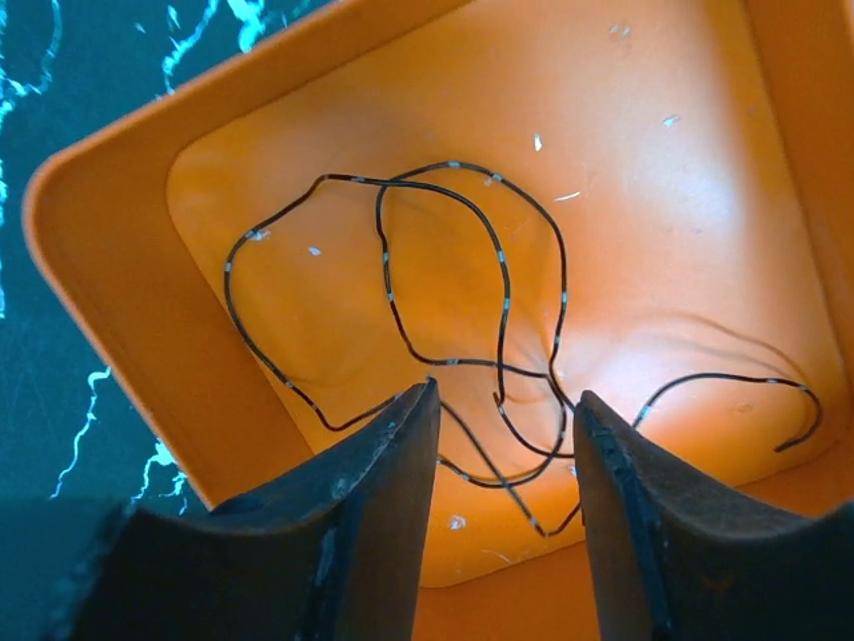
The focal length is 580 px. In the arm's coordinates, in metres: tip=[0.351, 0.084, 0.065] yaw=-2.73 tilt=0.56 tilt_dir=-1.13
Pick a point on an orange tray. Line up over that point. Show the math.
Orange tray: pixel (677, 116)
Going straight down, the gripper lands at: (506, 335)
Offset right in the picture ≈ 0.051 m
Offset up in the picture ≈ 0.069 m
Picture right, in the arm's axes = (cos(yaw), sin(yaw)) = (cos(-2.73), sin(-2.73)) = (-0.916, -0.400)
Picture up, in the arm's axes = (-sin(yaw), cos(yaw)) = (0.400, -0.916)
Move = offset right × picture right + offset up × picture up = 0.051 × (-0.916, -0.400) + 0.069 × (0.400, -0.916) = (-0.019, -0.084) m
Target = tip + move = (0.351, 0.084) + (-0.019, -0.084) = (0.332, 0.000) m
Length of the move = √((-0.019)² + (-0.084)²) = 0.086 m
Already lined up (within 0.02 m)? 0.086 ≥ 0.02, so no
